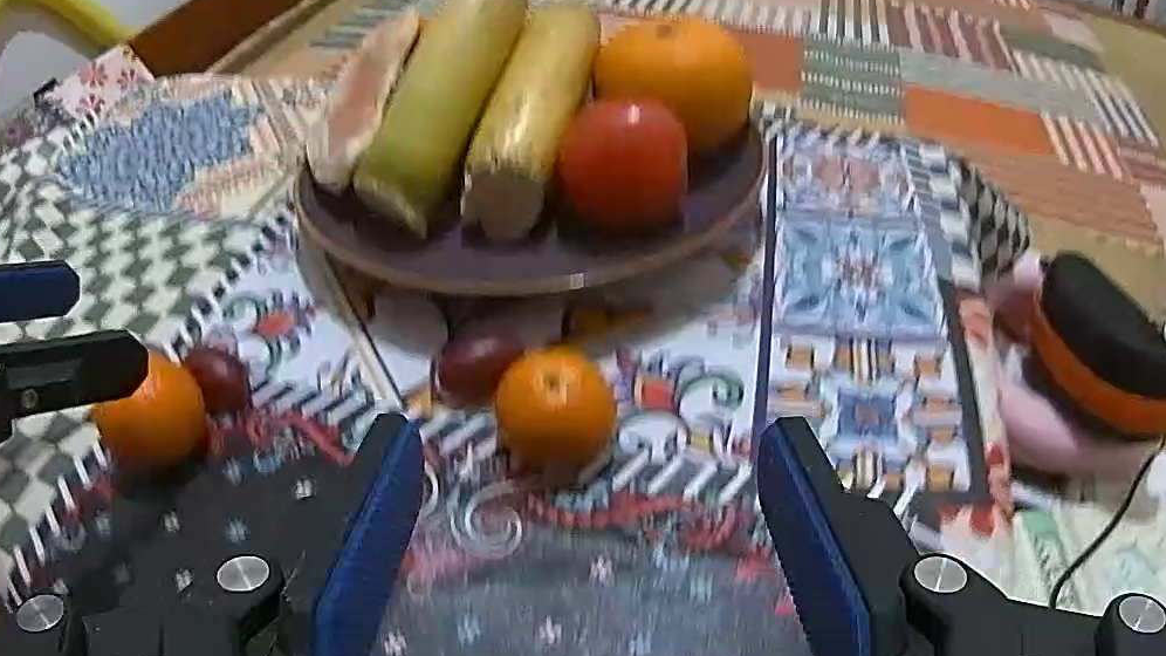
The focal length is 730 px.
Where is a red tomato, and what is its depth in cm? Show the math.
Position in the image: (622, 165)
Endpoints: (622, 100), (622, 232)
Apparent size = 232 - 100 = 132 px
True size ~ 4.6 cm
Depth = focal length * true size / apparent size = 730 * 4.6 / 132 = 25.4 cm
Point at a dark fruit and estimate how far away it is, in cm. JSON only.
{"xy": [212, 367], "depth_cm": 21.3}
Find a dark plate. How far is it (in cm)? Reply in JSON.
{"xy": [492, 271], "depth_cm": 24.7}
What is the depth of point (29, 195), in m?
0.32
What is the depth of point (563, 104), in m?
0.27
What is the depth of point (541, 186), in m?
0.26
